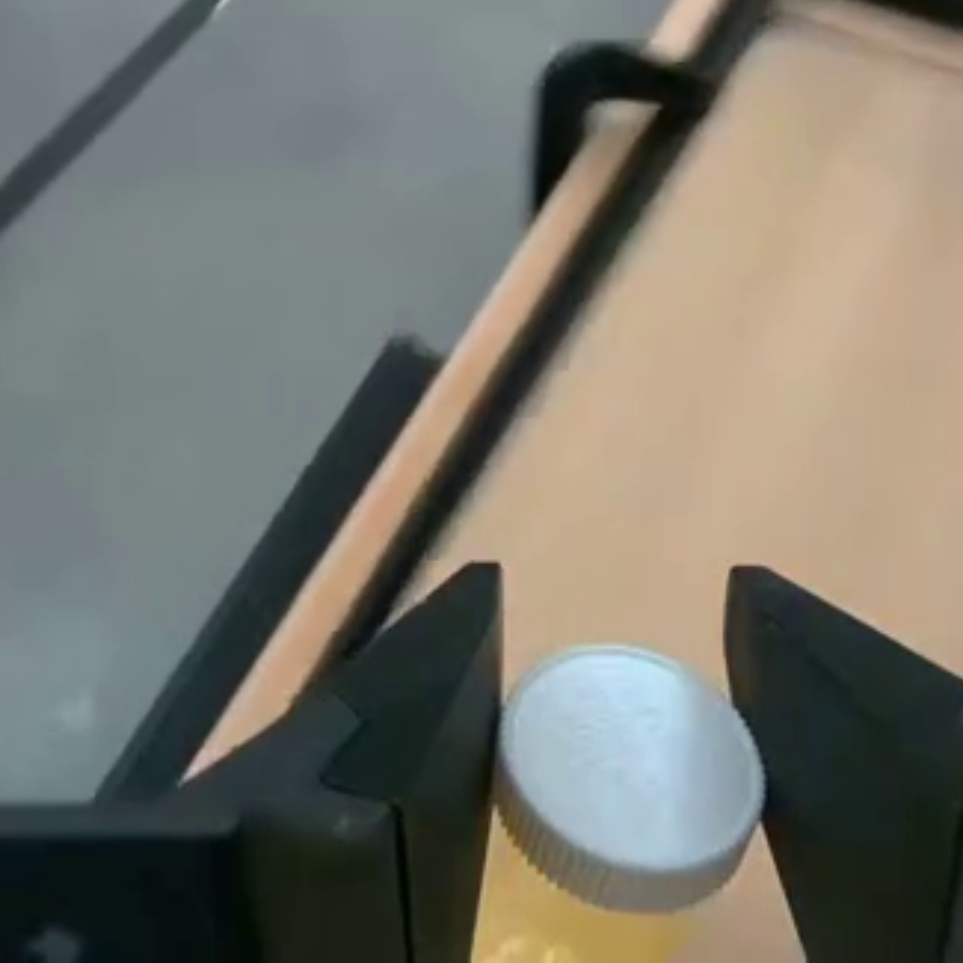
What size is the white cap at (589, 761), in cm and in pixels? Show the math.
Real span: about 2.5 cm
Edges: (501, 717), (747, 840)
Span in pixels = sqrt((747 - 501)^2 + (840 - 717)^2) = 275 px
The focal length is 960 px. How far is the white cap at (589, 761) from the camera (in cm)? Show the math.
Depth = focal length * real span / span in pixels = 960 * 2.5 / 275 = 8.7 cm
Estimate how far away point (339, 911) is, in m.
0.05
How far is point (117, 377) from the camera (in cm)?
135.7
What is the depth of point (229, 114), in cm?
162.1
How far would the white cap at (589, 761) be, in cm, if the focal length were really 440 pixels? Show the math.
Depth = focal length * real span / span in pixels = 440 * 2.5 / 275 = 4.0 cm
